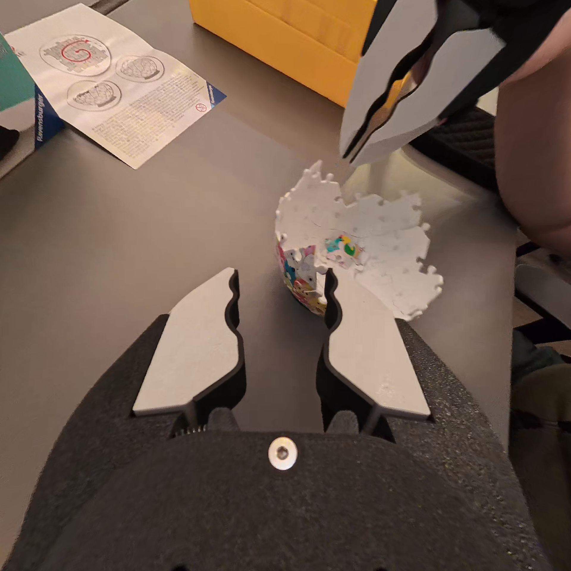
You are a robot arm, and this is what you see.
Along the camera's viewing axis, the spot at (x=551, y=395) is 30.9 cm out.
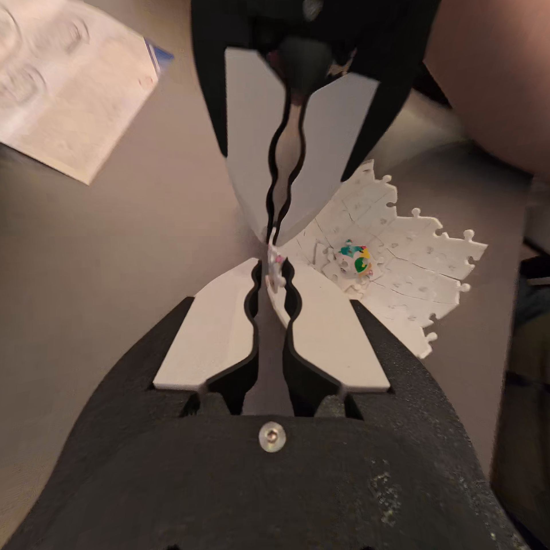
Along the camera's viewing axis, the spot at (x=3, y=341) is 17.0 cm out.
